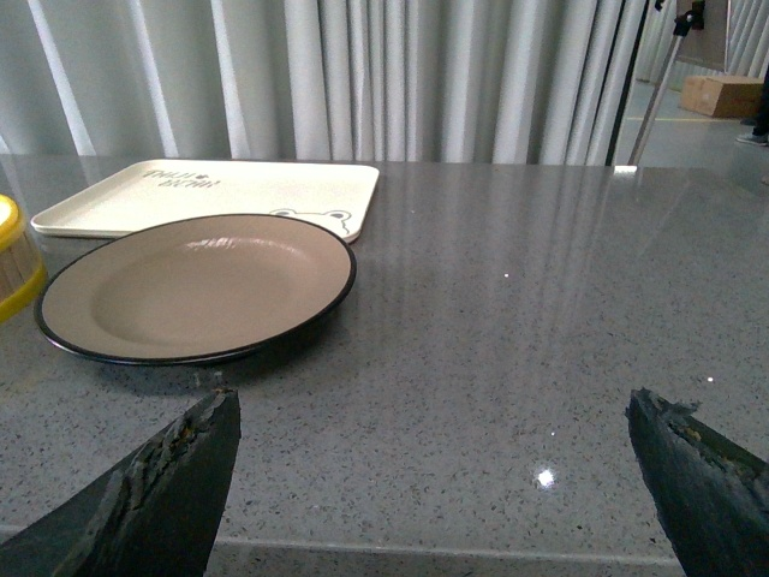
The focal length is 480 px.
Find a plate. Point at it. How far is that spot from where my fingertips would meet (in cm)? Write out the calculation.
Where the fingertips would meet: pixel (422, 401), depth ≈ 10.0 cm
Plate: pixel (204, 289), depth ≈ 39.3 cm
Forward = object depth - fingertip depth = 39.3 - 10.0 = 29.3 cm
Right of the fingertips ≈ -15.6 cm
Down from the fingertips ≈ -2.7 cm
Distance = √(forward² + right² + down²) = √(29.3² + (-15.6)² + (-2.7)²) = 33.3 cm
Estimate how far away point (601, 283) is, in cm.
44.4
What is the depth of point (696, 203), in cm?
63.2
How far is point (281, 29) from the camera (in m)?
0.71
